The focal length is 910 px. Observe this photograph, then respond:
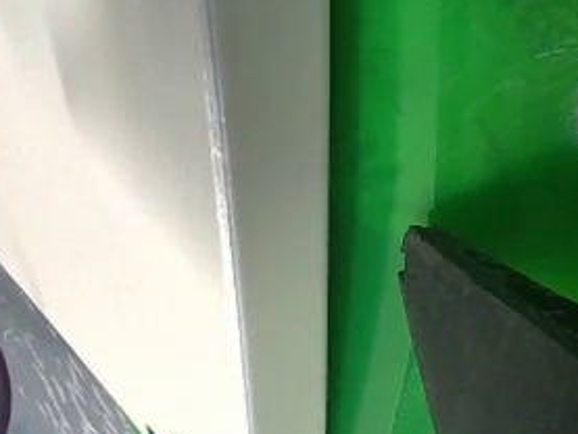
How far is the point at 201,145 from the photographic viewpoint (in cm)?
13.1

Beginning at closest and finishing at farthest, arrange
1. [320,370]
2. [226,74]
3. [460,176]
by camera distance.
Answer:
1. [226,74]
2. [460,176]
3. [320,370]

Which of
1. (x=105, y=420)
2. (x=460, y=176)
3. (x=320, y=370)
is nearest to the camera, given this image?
(x=460, y=176)

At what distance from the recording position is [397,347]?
0.578 ft

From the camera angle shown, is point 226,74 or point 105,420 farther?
point 105,420

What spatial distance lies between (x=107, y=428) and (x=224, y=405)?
25.6 cm

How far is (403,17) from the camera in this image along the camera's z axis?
12.8 centimetres

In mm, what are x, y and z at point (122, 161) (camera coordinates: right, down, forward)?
(-30, -10, 158)

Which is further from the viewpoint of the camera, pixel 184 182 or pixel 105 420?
pixel 105 420

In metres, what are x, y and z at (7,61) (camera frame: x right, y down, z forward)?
(-0.059, -0.032, 0.181)

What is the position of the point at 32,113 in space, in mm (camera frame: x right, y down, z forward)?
(-54, -22, 185)

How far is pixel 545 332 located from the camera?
102 mm

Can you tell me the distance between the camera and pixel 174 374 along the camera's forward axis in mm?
200

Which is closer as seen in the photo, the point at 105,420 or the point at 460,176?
the point at 460,176

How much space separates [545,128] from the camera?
0.405 ft

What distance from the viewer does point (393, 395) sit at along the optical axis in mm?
186

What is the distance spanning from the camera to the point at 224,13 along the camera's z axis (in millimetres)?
112

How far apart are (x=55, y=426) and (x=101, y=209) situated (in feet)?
1.26

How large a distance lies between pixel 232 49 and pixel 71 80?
0.169ft

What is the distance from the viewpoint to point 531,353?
0.10m

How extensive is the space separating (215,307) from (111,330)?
0.242 feet
